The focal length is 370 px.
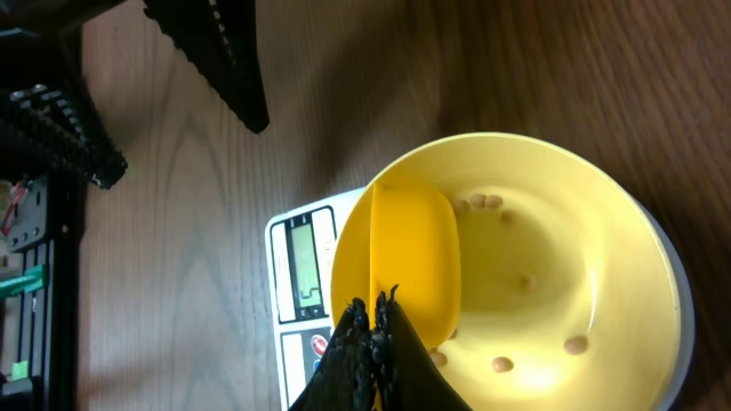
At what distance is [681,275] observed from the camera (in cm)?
15.0

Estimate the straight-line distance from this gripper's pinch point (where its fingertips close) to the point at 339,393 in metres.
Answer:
0.035

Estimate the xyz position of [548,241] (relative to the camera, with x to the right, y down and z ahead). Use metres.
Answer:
(0.082, 0.017, 0.162)

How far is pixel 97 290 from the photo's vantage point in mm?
355

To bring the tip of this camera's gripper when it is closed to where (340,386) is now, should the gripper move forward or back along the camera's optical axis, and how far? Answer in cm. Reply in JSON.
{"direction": "back", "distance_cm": 3.3}

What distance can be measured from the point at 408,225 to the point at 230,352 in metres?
0.213

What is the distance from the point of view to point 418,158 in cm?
16.0

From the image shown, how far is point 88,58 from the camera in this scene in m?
0.437

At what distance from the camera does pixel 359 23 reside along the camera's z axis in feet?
0.925

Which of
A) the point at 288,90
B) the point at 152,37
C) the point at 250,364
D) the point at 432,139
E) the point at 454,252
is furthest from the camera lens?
the point at 152,37

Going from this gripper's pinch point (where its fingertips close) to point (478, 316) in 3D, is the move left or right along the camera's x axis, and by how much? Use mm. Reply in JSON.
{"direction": "right", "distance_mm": 55}

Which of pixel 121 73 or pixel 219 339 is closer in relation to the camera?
pixel 219 339

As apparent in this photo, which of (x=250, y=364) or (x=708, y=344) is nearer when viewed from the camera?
(x=708, y=344)

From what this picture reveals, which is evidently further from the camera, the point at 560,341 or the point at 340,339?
the point at 560,341

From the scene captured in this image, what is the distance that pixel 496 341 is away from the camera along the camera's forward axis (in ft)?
0.549

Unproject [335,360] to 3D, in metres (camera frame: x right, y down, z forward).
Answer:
(-0.005, 0.029, 0.070)

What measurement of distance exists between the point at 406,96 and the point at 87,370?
1.235 feet

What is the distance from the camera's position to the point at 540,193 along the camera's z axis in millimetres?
157

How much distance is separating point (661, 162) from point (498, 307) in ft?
0.375

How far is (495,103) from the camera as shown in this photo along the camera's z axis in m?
0.228

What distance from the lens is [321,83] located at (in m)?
0.286

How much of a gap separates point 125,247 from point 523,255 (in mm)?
350

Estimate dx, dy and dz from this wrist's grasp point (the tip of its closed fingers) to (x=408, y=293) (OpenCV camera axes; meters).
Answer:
(0.015, -0.005, 0.026)

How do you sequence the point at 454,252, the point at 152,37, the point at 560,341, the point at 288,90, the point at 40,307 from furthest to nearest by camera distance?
the point at 152,37 > the point at 40,307 > the point at 288,90 > the point at 560,341 > the point at 454,252

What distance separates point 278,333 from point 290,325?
0.012 m

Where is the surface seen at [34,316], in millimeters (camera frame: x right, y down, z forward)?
(-320, 111, 359)

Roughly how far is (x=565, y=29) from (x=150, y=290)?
1.223 ft
